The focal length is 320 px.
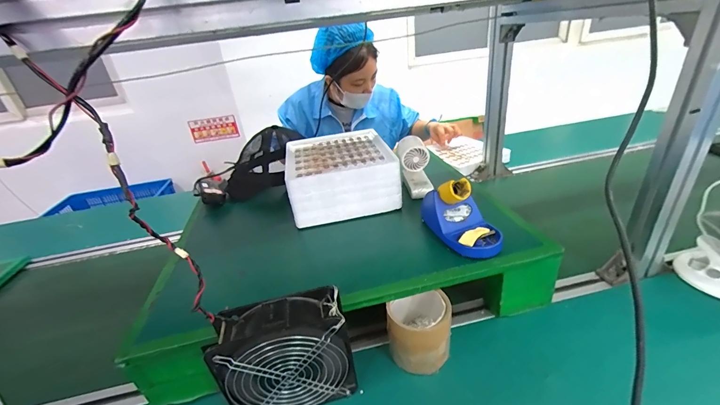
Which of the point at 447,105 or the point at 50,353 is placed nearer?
the point at 50,353

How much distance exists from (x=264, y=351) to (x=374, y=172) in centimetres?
32.8

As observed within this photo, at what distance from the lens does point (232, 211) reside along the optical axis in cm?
70.4

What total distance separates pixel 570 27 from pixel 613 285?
7.410ft

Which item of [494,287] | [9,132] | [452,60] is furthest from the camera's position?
[452,60]

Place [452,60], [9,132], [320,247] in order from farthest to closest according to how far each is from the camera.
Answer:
1. [452,60]
2. [9,132]
3. [320,247]

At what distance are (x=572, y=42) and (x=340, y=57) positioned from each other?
6.799 feet

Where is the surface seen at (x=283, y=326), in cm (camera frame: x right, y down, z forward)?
(-8.2, 13.2, 33.8)

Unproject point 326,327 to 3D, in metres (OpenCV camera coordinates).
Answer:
(-0.036, 0.135, 0.343)

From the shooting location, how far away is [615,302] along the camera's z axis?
0.48 metres

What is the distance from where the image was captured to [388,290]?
0.42 meters

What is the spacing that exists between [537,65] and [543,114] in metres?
0.35

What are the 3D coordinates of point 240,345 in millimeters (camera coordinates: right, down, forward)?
(-125, 149, 330)

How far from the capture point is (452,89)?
2.04 metres

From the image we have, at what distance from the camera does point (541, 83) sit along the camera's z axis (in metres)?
2.30

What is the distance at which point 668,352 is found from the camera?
0.39 meters

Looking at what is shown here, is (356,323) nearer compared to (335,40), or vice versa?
(356,323)

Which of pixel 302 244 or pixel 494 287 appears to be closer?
pixel 494 287

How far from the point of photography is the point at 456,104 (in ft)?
6.74

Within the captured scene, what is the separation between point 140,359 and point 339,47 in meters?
0.84

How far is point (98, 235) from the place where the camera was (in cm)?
101.3

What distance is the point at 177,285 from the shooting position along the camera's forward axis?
0.48m

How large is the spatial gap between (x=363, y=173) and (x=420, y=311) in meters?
0.24
